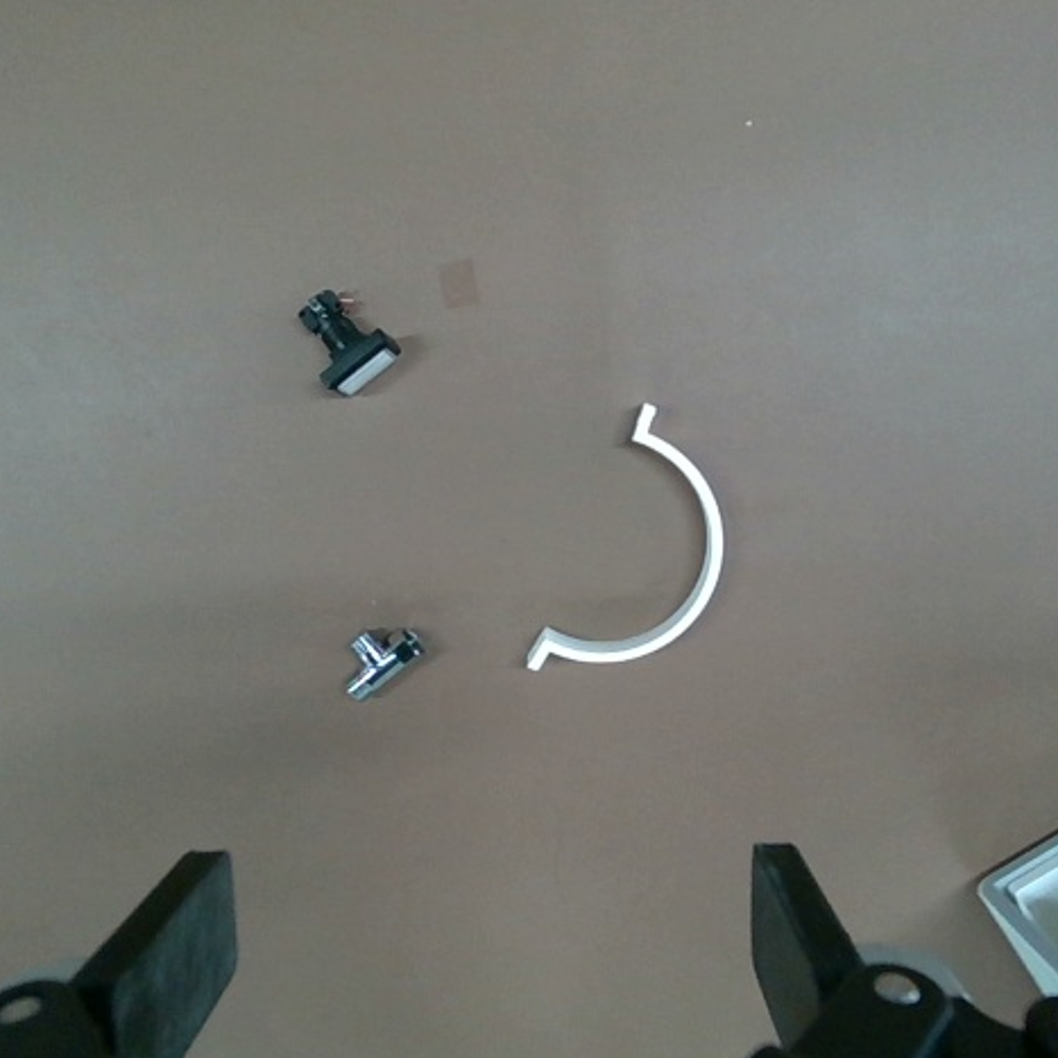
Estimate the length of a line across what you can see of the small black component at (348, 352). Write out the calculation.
Real size ≈ 6.4 cm
Opposite edges: (304, 307), (374, 378)
Size in the image = √((374 - 304)² + (378 - 307)²) = 100 px
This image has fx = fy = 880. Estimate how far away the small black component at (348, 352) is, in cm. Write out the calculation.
Depth = focal length · real size / size in the image = 880 · 6.4 / 100 = 56.3 cm
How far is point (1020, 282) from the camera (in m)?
0.57
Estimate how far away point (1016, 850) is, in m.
0.62
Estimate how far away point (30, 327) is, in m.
0.58
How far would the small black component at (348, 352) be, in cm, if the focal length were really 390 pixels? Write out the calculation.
Depth = focal length · real size / size in the image = 390 · 6.4 / 100 = 25.0 cm
